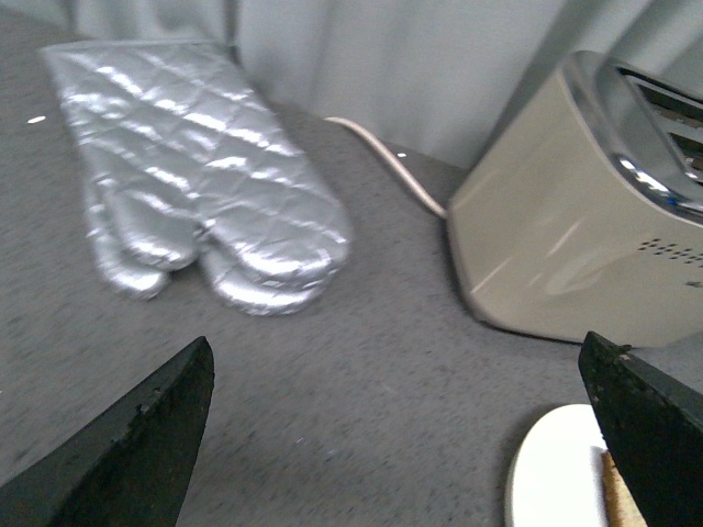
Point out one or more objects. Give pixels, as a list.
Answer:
- bread (617, 500)
- toaster (571, 243)

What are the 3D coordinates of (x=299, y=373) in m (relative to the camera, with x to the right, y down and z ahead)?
(-0.035, 0.069, 0.294)

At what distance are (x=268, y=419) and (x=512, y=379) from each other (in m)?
0.20

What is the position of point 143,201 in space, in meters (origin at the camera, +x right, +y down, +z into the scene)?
(-0.133, -0.044, 0.280)

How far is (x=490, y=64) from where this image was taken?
39.7cm

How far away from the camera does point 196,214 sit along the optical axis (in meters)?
0.29

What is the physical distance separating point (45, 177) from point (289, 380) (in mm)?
226

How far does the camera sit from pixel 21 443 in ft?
0.72

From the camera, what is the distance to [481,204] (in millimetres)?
338

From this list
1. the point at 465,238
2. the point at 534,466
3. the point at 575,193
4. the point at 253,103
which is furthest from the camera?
the point at 253,103

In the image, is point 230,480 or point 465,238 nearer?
point 230,480

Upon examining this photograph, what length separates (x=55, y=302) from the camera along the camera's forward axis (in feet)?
0.86

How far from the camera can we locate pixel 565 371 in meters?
0.38

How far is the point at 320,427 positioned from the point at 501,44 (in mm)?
350

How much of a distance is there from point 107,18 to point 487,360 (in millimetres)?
460

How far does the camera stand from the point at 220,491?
23.8 cm

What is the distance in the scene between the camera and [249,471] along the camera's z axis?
249mm

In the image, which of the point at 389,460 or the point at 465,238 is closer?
the point at 389,460
